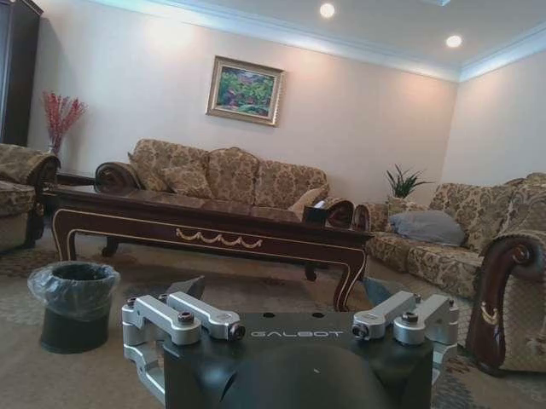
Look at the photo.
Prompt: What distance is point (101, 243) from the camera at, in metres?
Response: 2.620 metres, roughly.

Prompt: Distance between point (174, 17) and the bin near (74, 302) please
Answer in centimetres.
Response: 345.6 centimetres

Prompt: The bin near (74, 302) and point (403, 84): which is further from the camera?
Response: Point (403, 84) is deeper.

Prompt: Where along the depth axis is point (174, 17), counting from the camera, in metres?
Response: It's 3.605 metres away.

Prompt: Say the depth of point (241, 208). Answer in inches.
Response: That's 84.4 inches.

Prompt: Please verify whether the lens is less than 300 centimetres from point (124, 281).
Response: Yes.

